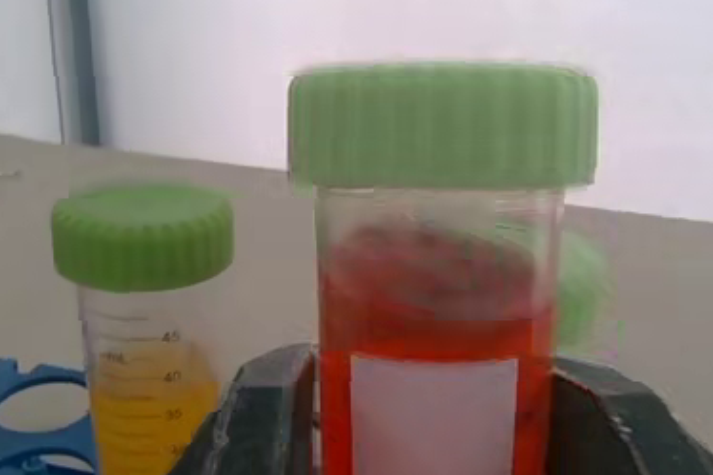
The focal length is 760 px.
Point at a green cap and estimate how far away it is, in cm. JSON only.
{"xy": [380, 126], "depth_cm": 7.2}
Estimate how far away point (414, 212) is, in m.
0.076
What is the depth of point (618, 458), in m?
0.073
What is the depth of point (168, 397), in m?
0.154
